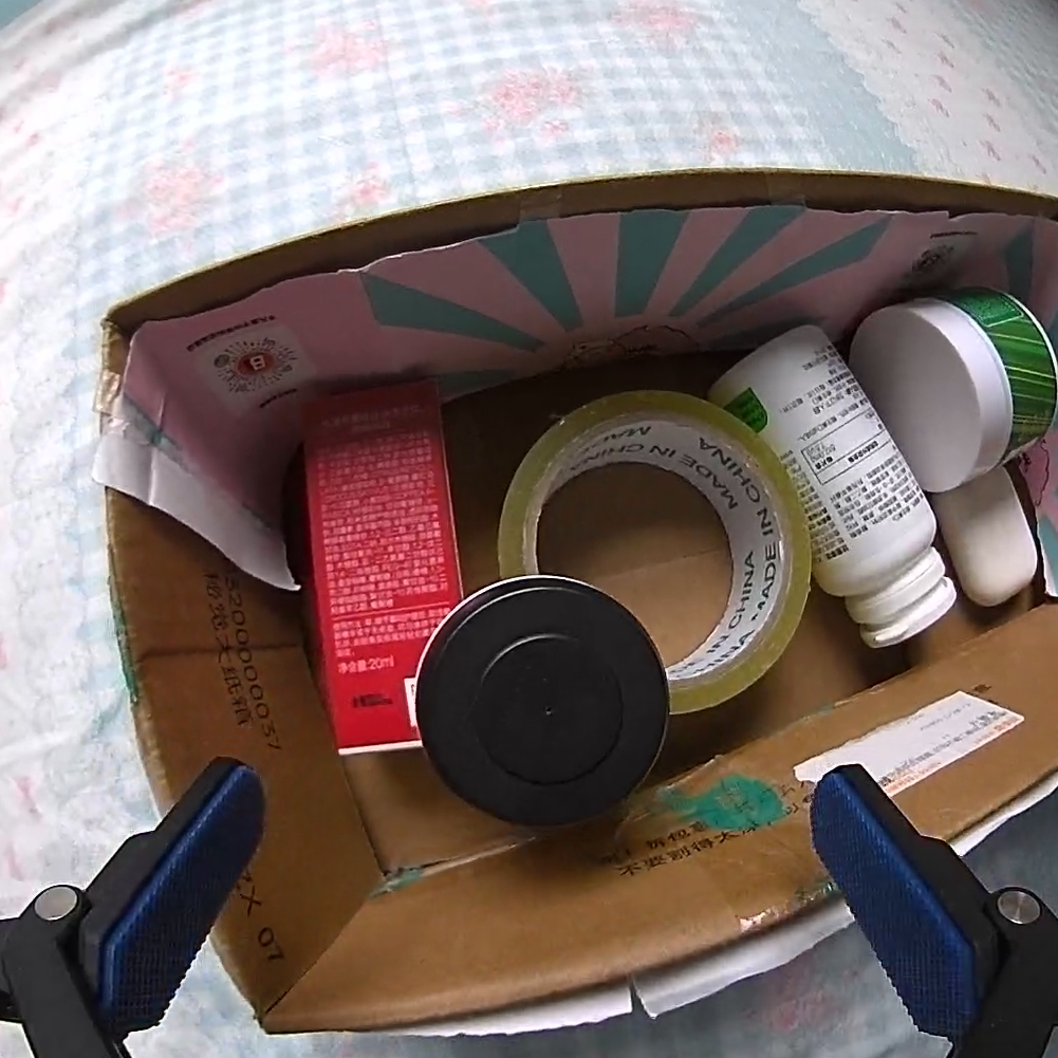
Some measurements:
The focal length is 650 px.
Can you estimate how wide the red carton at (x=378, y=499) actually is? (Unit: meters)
0.042 meters

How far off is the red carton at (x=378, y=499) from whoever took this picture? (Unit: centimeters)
17.8 centimeters

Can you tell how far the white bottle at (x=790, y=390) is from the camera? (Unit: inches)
7.4 inches

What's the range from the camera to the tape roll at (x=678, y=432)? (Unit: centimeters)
19.9 centimeters

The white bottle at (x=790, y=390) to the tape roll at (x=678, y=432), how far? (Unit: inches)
1.5 inches

